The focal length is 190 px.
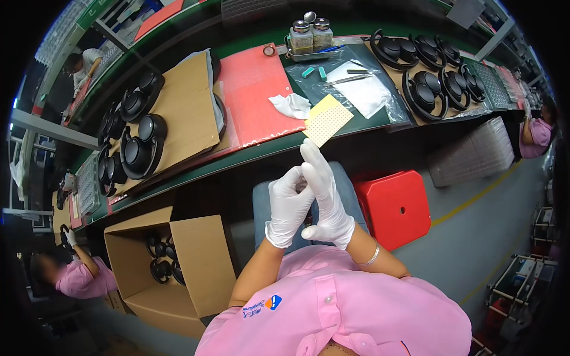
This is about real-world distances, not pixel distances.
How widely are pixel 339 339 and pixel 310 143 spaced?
0.26 metres

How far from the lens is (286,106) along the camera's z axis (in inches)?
16.29

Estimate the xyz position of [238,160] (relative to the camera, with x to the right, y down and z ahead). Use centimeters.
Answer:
(-11.1, -4.2, 43.0)

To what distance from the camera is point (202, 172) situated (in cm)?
43.9

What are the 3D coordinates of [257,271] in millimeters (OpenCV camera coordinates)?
(-53, 178, 320)

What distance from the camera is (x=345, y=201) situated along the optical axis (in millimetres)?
532

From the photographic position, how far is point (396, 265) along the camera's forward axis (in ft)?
1.01

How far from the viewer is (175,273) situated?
32.68 inches

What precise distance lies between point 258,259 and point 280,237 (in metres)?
0.07

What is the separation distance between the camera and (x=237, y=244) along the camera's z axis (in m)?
1.19

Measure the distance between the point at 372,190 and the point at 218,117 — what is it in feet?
1.93

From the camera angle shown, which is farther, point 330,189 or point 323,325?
point 330,189

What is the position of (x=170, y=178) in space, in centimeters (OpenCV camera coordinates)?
(-31.0, -0.3, 43.1)

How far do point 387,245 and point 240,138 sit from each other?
654 millimetres

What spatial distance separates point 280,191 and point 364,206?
53.6 centimetres

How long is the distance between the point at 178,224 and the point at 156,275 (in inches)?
27.58

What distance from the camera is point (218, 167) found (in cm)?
43.4

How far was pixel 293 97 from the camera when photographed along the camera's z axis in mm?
406

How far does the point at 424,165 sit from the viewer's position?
41.68 inches
